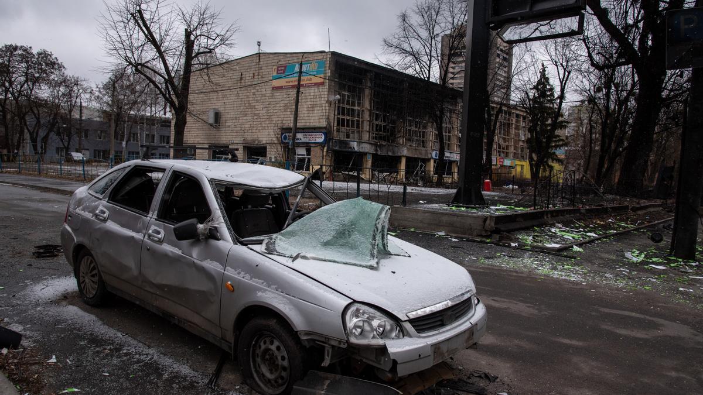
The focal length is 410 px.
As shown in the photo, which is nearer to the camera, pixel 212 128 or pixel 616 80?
pixel 616 80

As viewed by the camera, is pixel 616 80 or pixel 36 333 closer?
pixel 36 333

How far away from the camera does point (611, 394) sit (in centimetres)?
318

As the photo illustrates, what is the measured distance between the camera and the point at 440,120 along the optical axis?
3222cm

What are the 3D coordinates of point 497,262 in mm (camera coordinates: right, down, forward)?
(2789, 1241, 7836)

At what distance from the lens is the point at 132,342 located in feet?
12.1

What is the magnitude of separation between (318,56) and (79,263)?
32054 millimetres

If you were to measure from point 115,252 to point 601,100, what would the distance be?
1370 inches

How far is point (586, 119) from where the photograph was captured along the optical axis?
164 feet

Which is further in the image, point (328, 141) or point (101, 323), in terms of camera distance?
point (328, 141)

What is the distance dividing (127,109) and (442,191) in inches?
1633

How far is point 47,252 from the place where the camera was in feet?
22.0

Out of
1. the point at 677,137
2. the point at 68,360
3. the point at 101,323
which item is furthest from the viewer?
the point at 677,137

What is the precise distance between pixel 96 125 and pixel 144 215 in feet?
283

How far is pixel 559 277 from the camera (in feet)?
23.1

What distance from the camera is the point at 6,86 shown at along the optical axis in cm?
4428

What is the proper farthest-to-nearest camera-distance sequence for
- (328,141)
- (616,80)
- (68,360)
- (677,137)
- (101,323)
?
(677,137)
(328,141)
(616,80)
(101,323)
(68,360)

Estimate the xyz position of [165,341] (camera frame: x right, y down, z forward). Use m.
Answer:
(-1.69, 1.31, 3.72)

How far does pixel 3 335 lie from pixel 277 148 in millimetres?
33749

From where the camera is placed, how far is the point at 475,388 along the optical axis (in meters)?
3.08

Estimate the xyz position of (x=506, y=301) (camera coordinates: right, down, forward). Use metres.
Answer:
(2.05, 1.38, 5.44)

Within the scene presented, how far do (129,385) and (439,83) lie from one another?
3398 cm

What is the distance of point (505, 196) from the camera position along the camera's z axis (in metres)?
22.2
